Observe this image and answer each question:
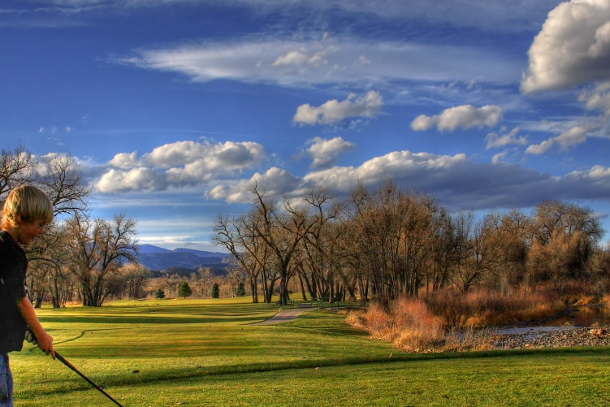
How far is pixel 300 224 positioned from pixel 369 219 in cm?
1900

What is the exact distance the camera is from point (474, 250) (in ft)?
154

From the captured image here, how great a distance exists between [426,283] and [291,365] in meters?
36.0

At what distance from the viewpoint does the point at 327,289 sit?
78121mm

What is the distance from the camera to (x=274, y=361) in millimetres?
12896

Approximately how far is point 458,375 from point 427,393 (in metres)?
1.95

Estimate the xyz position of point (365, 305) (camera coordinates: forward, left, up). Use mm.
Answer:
(45633, -4735, -8068)

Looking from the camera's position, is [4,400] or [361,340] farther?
[361,340]

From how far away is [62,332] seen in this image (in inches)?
1008

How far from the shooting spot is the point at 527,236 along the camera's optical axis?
66747 millimetres

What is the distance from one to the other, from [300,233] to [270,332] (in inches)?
1350

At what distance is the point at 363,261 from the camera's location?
45527mm

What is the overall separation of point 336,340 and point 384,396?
15226 millimetres

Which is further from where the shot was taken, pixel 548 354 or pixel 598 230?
pixel 598 230

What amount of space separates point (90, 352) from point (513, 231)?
52.6 meters

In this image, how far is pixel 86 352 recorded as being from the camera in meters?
16.5

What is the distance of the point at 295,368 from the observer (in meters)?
11.8

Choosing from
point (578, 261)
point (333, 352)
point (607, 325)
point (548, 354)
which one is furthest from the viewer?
point (578, 261)

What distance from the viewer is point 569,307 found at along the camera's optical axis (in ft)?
140

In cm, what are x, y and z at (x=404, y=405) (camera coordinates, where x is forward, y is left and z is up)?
(687, -117, -240)

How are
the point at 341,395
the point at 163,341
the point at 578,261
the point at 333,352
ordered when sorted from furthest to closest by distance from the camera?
the point at 578,261, the point at 163,341, the point at 333,352, the point at 341,395

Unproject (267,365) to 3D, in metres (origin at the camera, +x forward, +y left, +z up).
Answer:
(12.08, 0.81, -3.43)

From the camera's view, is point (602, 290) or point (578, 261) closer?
point (602, 290)
